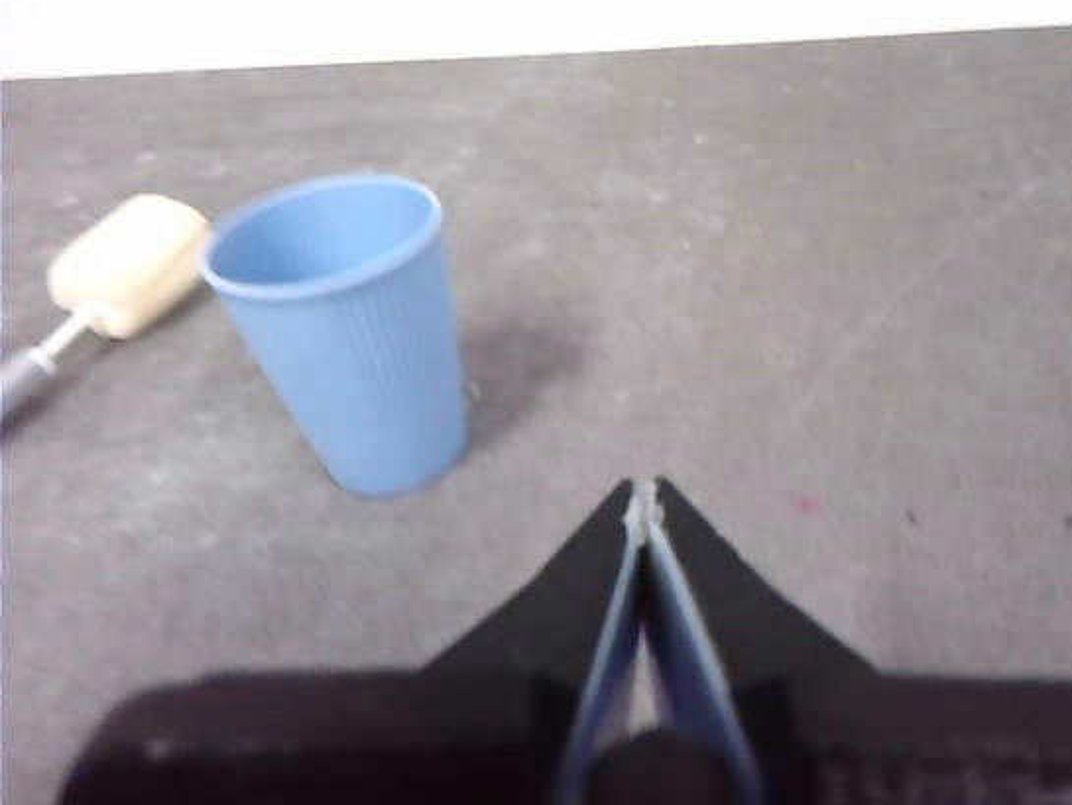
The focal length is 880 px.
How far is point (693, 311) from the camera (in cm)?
42.2
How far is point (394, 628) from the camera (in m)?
0.295
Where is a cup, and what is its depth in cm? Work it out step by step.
Pixel: (374, 402)
Endpoints: (315, 180), (353, 491)
Span in the image = √((353 - 315)² + (491 - 180)²) = 313 px
Physical span ≈ 11.7 cm
Depth = focal length · physical span / span in the image = 880 · 11.7 / 313 = 32.9 cm
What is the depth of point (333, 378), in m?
0.282
